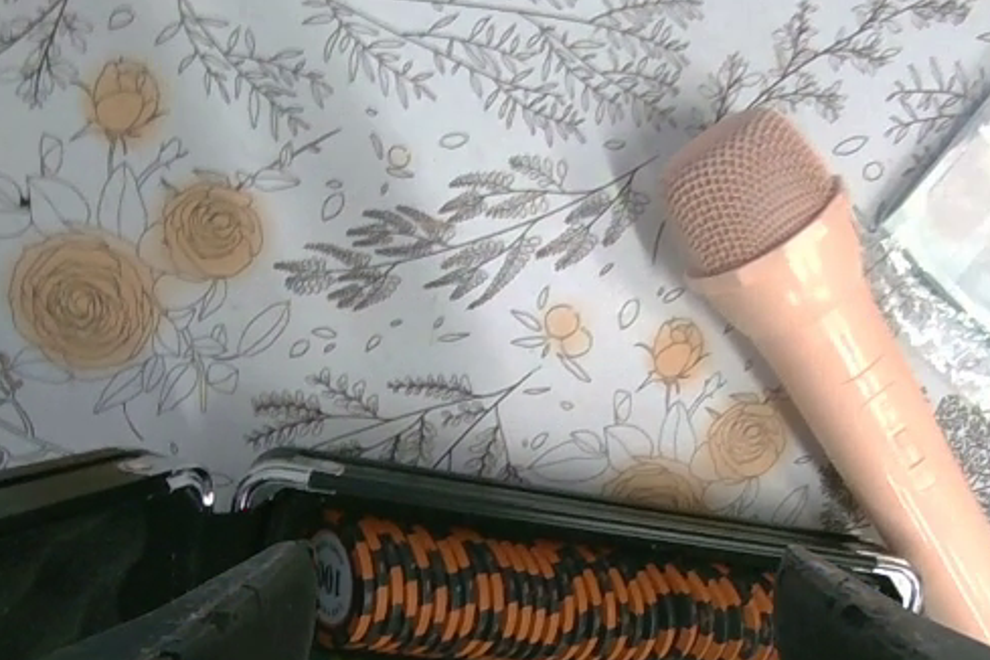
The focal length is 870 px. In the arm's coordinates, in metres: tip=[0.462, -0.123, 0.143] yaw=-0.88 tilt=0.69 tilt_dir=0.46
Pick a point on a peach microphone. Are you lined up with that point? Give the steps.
Peach microphone: at (758, 205)
Where the gripper would land, going straight down: (468, 430)
Gap right in the picture ~ 0.072 m
Gap up in the picture ~ 0.065 m
Picture right, in the arm's axes = (cos(yaw), sin(yaw)) = (cos(-0.88), sin(-0.88)) = (0.637, -0.771)
Picture up, in the arm's axes = (-sin(yaw), cos(yaw)) = (0.771, 0.637)
Move = gap right * picture right + gap up * picture up = 0.072 * (0.637, -0.771) + 0.065 * (0.771, 0.637) = (0.096, -0.014) m
Target = tip + move = (0.462, -0.123) + (0.096, -0.014) = (0.558, -0.137) m
Length of the move = sqrt(0.096**2 + (-0.014)**2) = 0.097 m
Lined up (within 0.02 m)? 0.097 >= 0.02, so no
